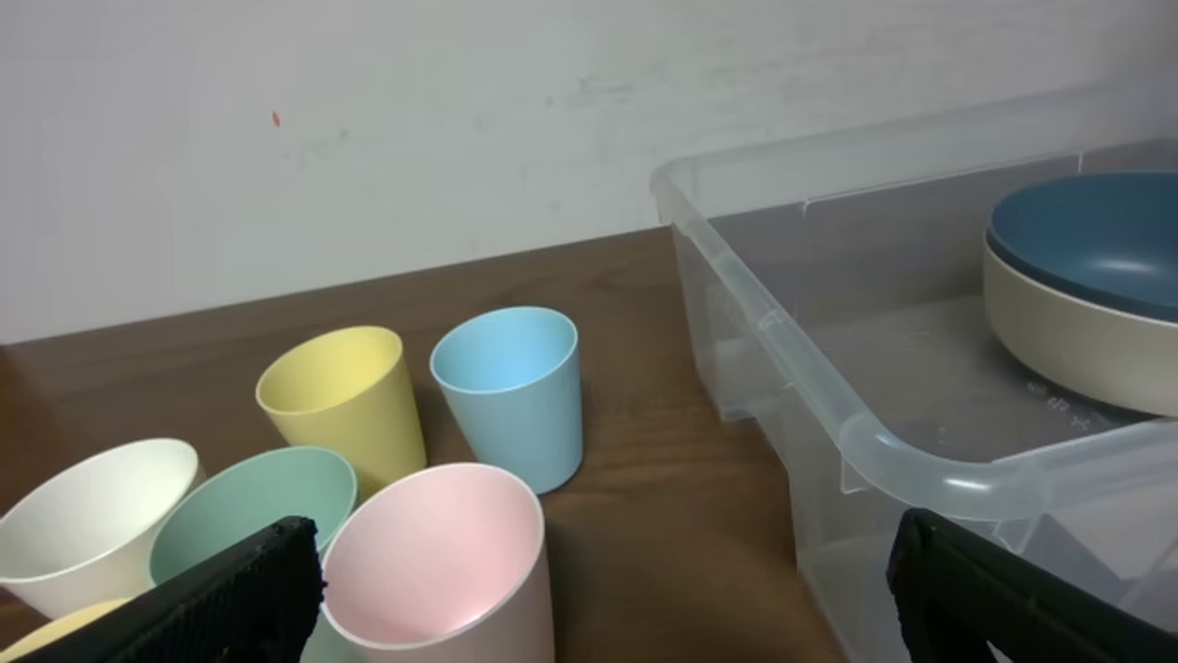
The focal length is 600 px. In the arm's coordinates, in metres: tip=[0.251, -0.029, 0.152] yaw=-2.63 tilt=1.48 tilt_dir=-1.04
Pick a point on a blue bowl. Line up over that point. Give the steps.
Blue bowl: at (1088, 232)
Where the gripper would land: below the picture
Gap right in the picture ≈ 0.297 m
Gap up in the picture ≈ 0.282 m
Picture right, in the arm's axes = (cos(yaw), sin(yaw)) = (cos(-2.63), sin(-2.63)) = (-0.872, -0.490)
Picture up, in the arm's axes = (-sin(yaw), cos(yaw)) = (0.490, -0.872)
Move = gap right · picture right + gap up · picture up = 0.297 · (-0.872, -0.490) + 0.282 · (0.490, -0.872) = (-0.121, -0.391) m
Goal = tip + move = (0.251, -0.029) + (-0.121, -0.391) = (0.130, -0.420) m
Distance to move = √((-0.121)² + (-0.391)²) = 0.409 m
Already lined up (within 0.02 m)? 0.409 ≥ 0.02, so no
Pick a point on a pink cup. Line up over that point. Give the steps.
Pink cup: at (442, 564)
Where the gripper would land: below the picture
Gap right in the picture ≈ -0.077 m
Gap up in the picture ≈ 0.095 m
Picture right, in the arm's axes = (cos(yaw), sin(yaw)) = (cos(-2.63), sin(-2.63)) = (-0.872, -0.490)
Picture up, in the arm's axes = (-sin(yaw), cos(yaw)) = (0.490, -0.872)
Move = gap right · picture right + gap up · picture up = -0.077 · (-0.872, -0.490) + 0.095 · (0.490, -0.872) = (0.114, -0.045) m
Goal = tip + move = (0.251, -0.029) + (0.114, -0.045) = (0.365, -0.074) m
Distance to move = √(0.114² + (-0.045)²) = 0.123 m
Already lined up (within 0.02 m)? 0.123 ≥ 0.02, so no
